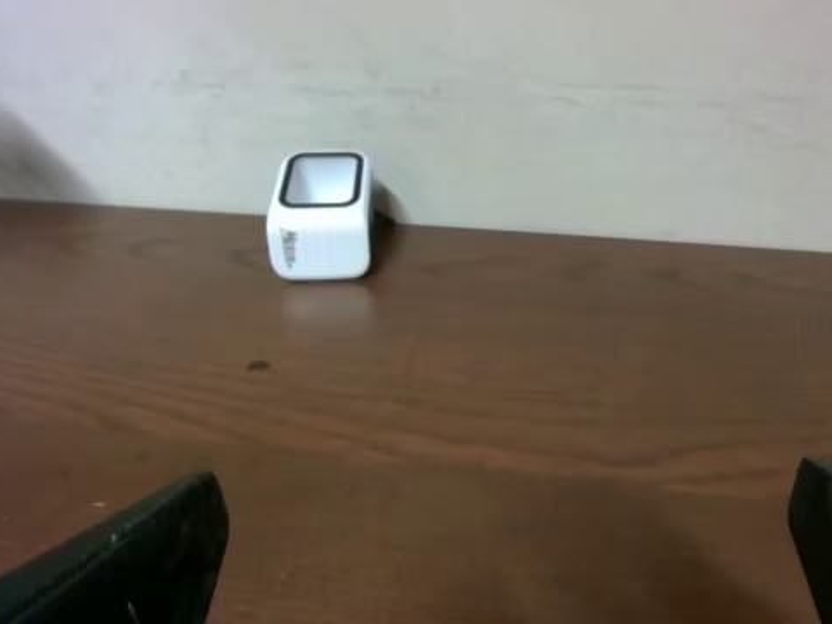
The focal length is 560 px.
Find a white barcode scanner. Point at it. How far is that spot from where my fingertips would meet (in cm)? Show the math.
Where the fingertips would meet: pixel (496, 516), depth ≈ 9.5 cm
White barcode scanner: pixel (319, 214), depth ≈ 47.8 cm
Ahead = object depth − fingertip depth = 47.8 − 9.5 = 38.3 cm
Right of the fingertips ≈ -15.1 cm
Down from the fingertips ≈ -11.6 cm
Total distance = √(ahead² + right² + down²) = √(38.3² + (-15.1)² + (-11.6)²) = 42.8 cm
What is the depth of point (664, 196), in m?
0.573
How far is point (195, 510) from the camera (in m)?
0.086
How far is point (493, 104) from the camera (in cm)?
54.8
